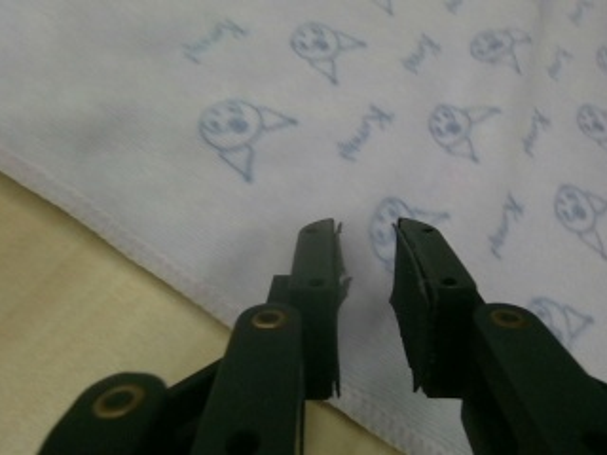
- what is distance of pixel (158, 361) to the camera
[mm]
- In camera coordinates, pixel (158, 361) has a depth of 117 millimetres.
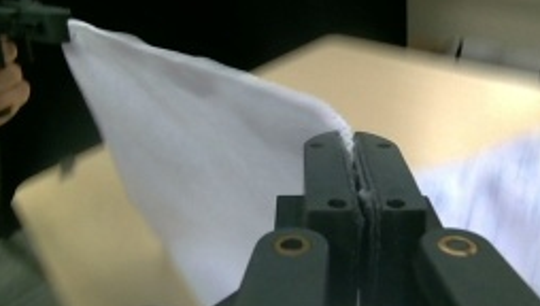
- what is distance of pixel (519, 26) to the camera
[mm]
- In camera coordinates, pixel (519, 26) has a depth of 1581 millimetres.
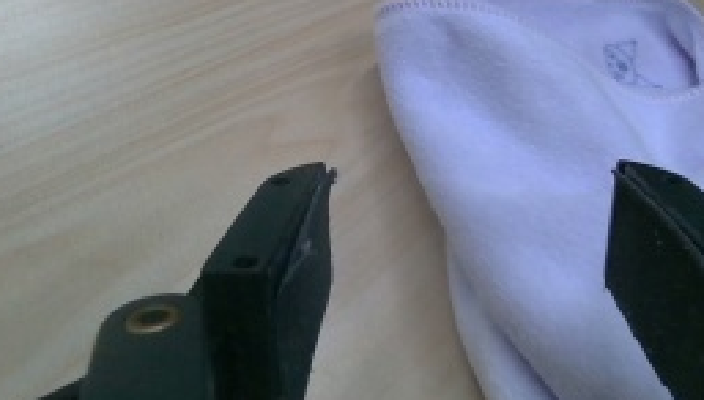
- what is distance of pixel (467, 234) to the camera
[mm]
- In camera coordinates, pixel (467, 234) has a depth of 171 millimetres.
